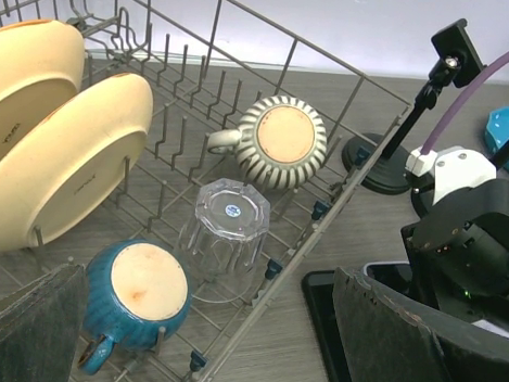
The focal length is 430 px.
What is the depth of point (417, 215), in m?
0.58
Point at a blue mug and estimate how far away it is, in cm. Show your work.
Location: (139, 295)
Opposite edges: (133, 349), (143, 240)
Apparent span = sqrt((143 - 133)^2 + (349 - 240)^2) = 109 px
Real span ≈ 8.1 cm
Depth = focal length * real span / apparent span = 430 * 8.1 / 109 = 32.0 cm
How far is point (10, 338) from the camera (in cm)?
9.2
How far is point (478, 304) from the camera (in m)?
0.30
